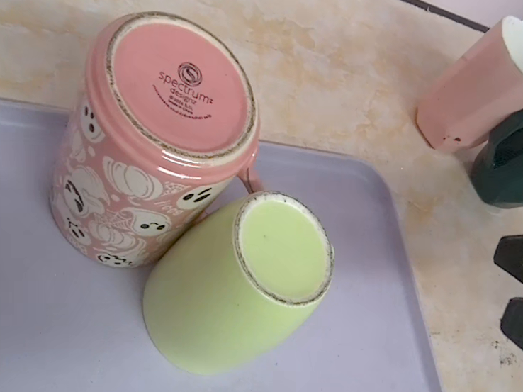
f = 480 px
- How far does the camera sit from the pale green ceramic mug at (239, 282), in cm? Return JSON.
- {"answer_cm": 21.7}
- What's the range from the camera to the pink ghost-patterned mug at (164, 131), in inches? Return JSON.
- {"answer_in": 8.0}
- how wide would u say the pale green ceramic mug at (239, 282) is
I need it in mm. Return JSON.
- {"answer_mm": 69}
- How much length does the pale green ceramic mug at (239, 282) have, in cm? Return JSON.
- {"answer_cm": 11.5}
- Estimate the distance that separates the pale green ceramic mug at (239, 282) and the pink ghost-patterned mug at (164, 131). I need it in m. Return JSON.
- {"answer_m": 0.070}
